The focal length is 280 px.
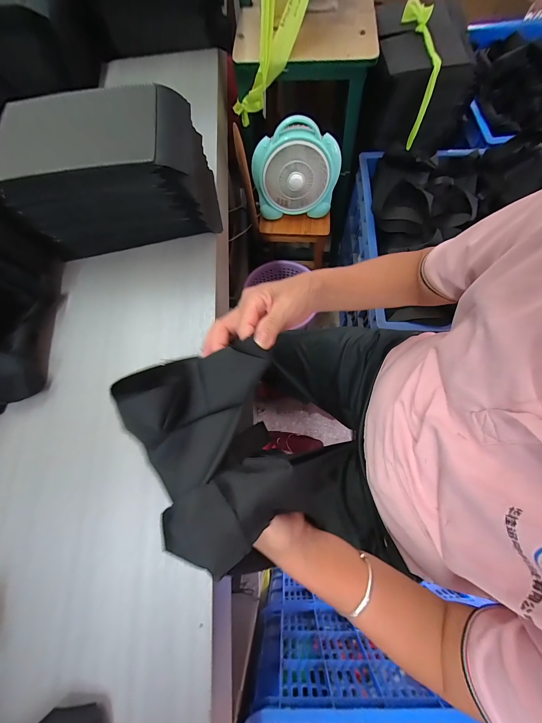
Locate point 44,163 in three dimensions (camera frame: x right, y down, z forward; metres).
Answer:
(-0.281, -0.246, 0.345)

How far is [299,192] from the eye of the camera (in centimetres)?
79.3

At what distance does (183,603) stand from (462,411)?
0.392m

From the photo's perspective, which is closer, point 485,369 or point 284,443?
point 485,369

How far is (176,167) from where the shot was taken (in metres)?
0.362

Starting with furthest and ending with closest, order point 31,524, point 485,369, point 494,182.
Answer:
point 494,182 → point 31,524 → point 485,369

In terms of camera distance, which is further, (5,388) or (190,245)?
(190,245)

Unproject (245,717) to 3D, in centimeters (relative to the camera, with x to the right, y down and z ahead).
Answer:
(-3.7, 51.7, 40.3)

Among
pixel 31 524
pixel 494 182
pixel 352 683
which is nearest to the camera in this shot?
pixel 31 524

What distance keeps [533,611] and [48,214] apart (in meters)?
0.668

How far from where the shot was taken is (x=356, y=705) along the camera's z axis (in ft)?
1.339

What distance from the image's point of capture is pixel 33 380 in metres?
0.405

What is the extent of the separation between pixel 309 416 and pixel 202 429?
34.32 inches

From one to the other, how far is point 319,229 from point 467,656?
91.2 centimetres

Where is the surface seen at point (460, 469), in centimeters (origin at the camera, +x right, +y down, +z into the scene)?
(17.3, 9.8, 25.3)

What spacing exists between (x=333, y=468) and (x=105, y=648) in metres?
0.376

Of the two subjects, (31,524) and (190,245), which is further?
(190,245)

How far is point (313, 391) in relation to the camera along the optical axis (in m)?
0.600

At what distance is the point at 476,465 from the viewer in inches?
9.74

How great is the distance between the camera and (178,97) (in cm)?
40.8

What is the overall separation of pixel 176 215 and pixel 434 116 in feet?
3.036

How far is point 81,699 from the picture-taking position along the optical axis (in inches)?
12.11

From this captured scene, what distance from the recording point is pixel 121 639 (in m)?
0.328
